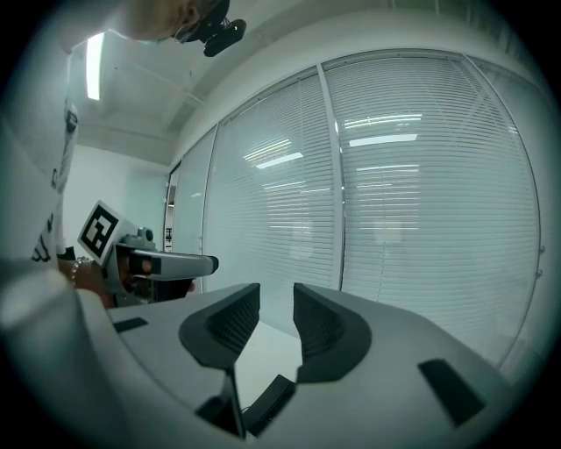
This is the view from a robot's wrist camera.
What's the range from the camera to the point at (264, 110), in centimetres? 82.4
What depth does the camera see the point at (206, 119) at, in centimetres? 144.4
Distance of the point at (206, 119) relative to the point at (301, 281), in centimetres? 223.7
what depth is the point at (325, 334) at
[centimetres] 6.3
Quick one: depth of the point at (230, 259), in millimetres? 873
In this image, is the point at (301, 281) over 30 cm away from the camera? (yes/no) yes
